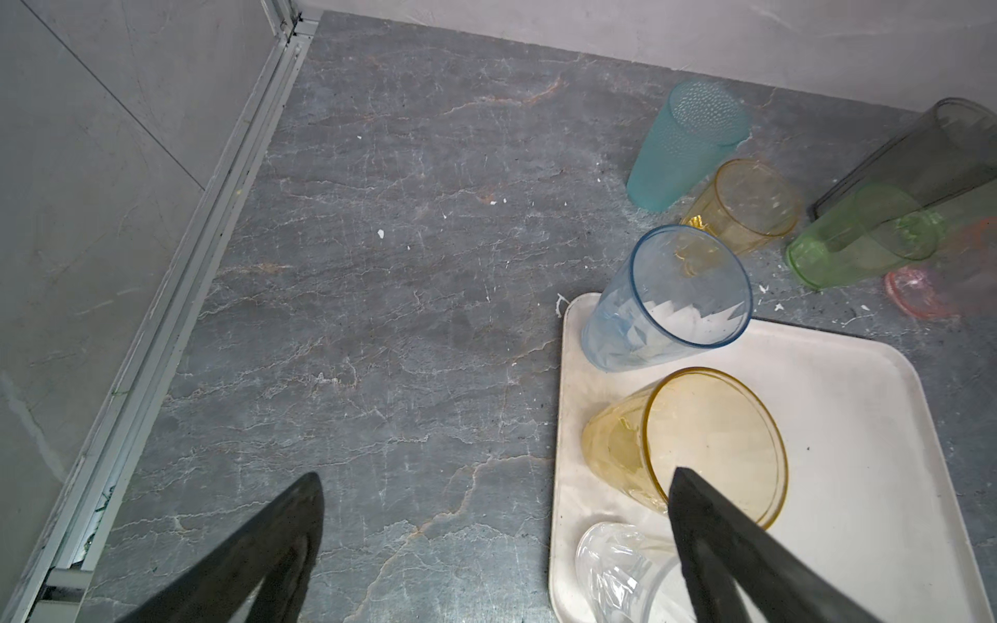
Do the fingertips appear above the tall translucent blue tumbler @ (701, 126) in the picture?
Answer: no
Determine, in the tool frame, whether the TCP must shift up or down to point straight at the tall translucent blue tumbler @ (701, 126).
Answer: up
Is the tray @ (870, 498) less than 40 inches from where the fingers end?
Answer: yes
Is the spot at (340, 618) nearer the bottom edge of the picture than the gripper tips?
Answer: yes
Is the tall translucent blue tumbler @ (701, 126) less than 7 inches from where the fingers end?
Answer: no
